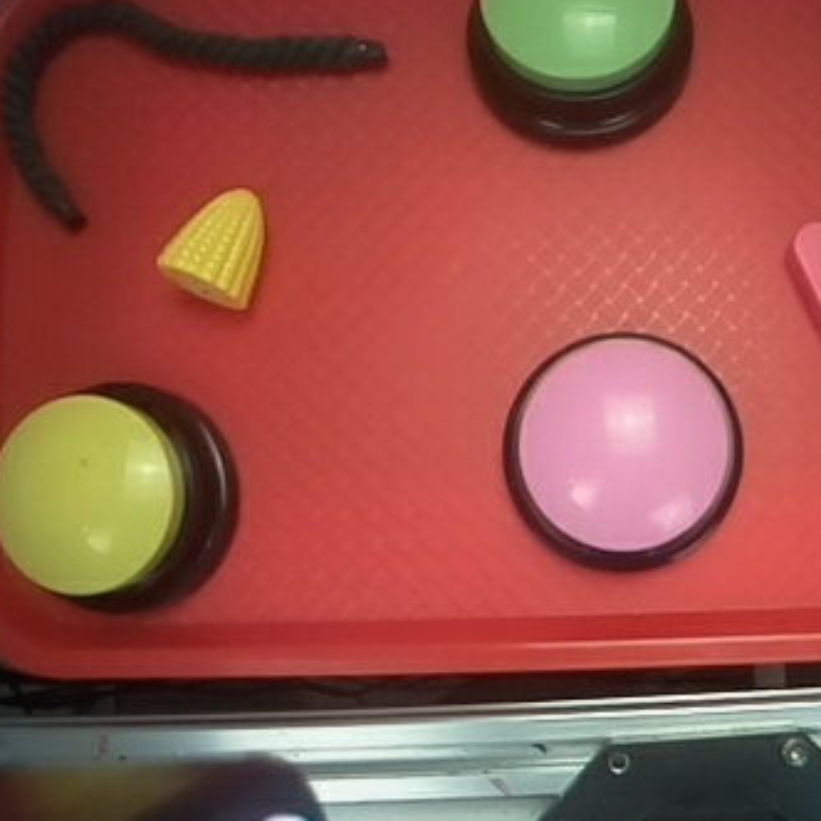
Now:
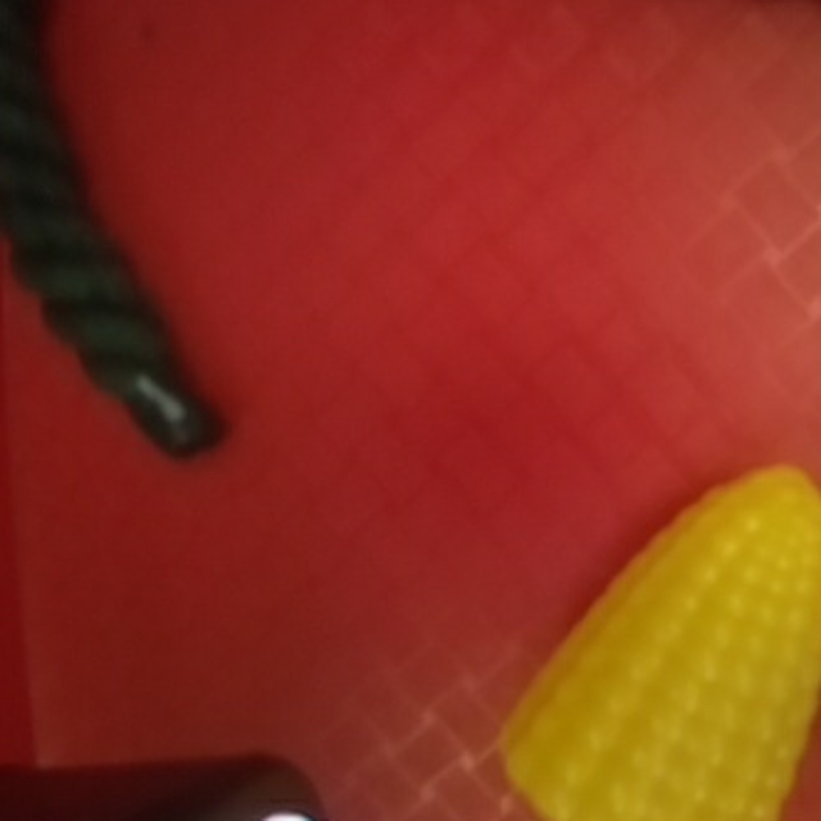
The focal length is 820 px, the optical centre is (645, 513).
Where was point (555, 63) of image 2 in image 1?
[189, 103]
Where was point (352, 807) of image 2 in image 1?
[117, 347]
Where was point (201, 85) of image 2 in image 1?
[83, 120]
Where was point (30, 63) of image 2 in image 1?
[27, 115]
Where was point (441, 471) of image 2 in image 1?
[152, 223]
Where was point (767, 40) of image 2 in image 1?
[250, 91]
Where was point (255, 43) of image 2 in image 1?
[100, 106]
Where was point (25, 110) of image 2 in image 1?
[25, 127]
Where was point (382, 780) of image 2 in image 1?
[128, 334]
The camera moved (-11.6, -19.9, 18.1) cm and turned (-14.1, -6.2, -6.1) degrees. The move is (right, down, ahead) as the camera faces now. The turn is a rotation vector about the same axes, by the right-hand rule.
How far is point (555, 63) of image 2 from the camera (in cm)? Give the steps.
In image 1: (189, 103)
Lens distortion: too large to triangulate
Estimated depth ≈ 9.5 cm
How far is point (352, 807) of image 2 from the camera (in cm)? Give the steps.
In image 1: (117, 347)
Lens distortion: too large to triangulate
Estimated depth ≈ 11.4 cm
